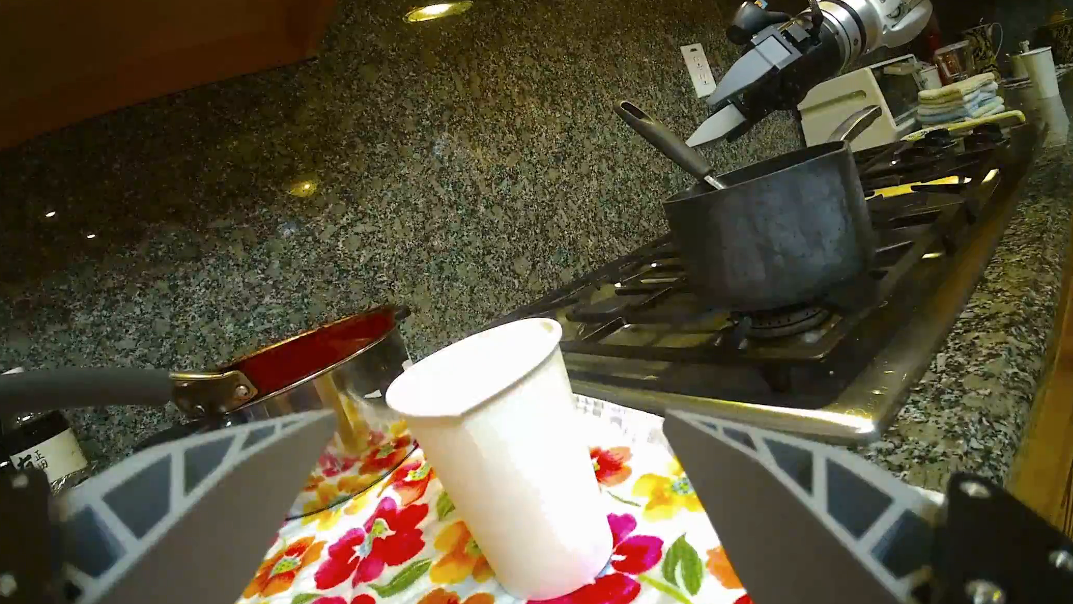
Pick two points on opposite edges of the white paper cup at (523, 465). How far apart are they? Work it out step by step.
Real size: about 12.7 cm
Opposite edges: (461, 340), (583, 583)
Apparent size = sqrt((583 - 461)^2 + (583 - 340)^2) = 272 px
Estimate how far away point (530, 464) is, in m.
0.194
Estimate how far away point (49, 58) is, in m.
0.392
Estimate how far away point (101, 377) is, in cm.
25.7
